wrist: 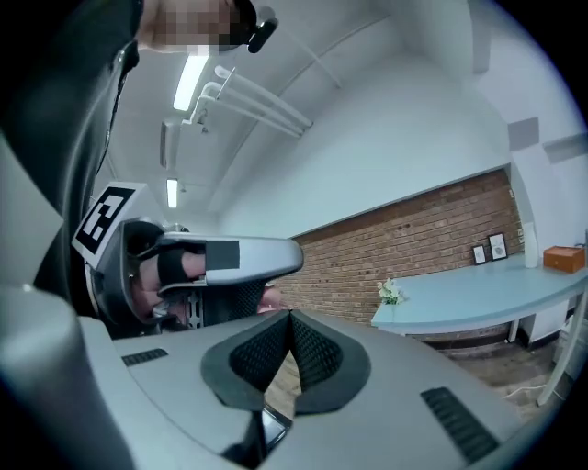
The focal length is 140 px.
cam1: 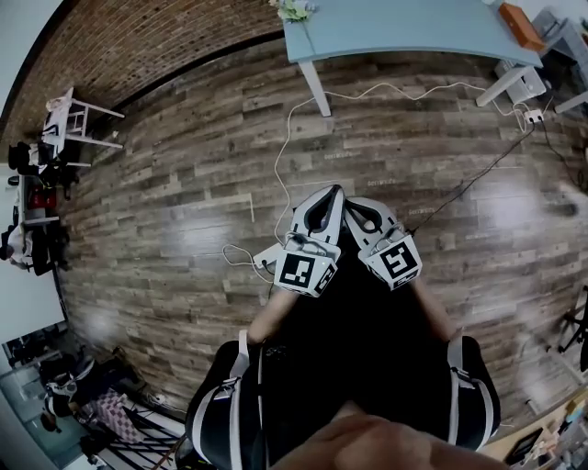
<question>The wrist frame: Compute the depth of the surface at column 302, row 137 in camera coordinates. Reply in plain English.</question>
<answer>Looking through the camera, the surface at column 302, row 137 is about 1.65 m away.</answer>
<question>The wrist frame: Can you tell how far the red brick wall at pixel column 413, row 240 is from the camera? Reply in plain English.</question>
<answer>The red brick wall at pixel column 413, row 240 appears at a camera distance of 0.99 m.</answer>
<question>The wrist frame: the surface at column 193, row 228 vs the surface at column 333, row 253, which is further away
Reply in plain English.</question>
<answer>Between the surface at column 193, row 228 and the surface at column 333, row 253, the object deeper in the scene is the surface at column 193, row 228.</answer>
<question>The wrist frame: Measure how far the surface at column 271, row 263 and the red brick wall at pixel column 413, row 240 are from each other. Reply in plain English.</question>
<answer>In the real scene, the surface at column 271, row 263 and the red brick wall at pixel column 413, row 240 are separated by 1.40 m, point to point.</answer>
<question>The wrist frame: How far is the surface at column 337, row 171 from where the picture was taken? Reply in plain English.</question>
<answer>The estimated depth of the surface at column 337, row 171 from the camera is 1.35 m.</answer>
